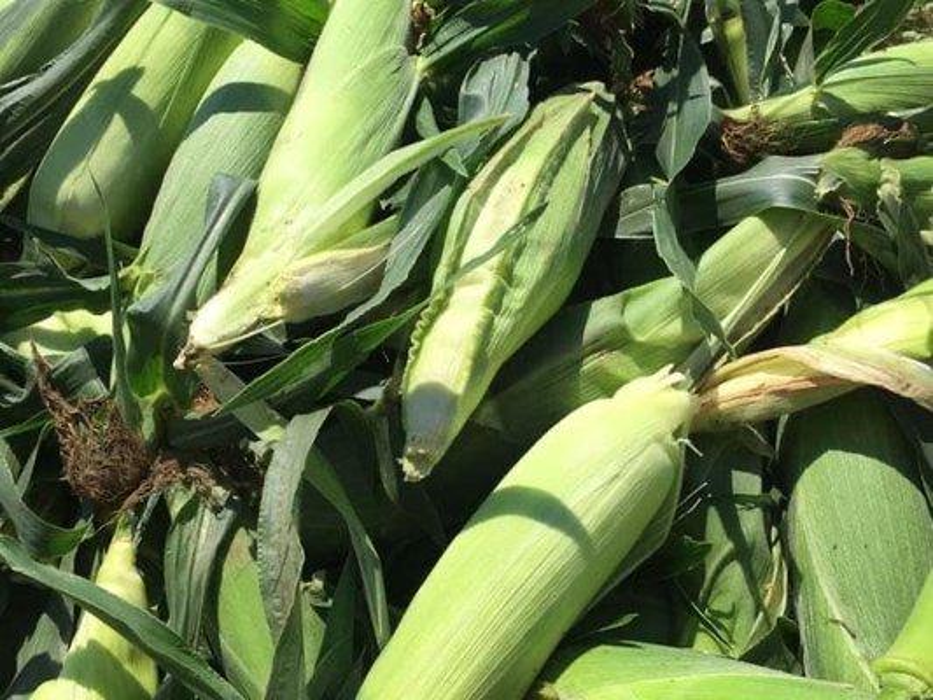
Give your best guess for how wide the pale green husk at <512, 277> is. Answer: About 0.073 m.
Before the grasp: does the corn leaf at <683, 105> fit within a 0.07 m grip aperture? Answer: yes
The pale green husk at <512, 277> is how far from the camera? Answer: Somewhere near 1.172 m.
Length of the pale green husk at <512, 277> (longest side)? Answer: My estimate is 0.234 m.
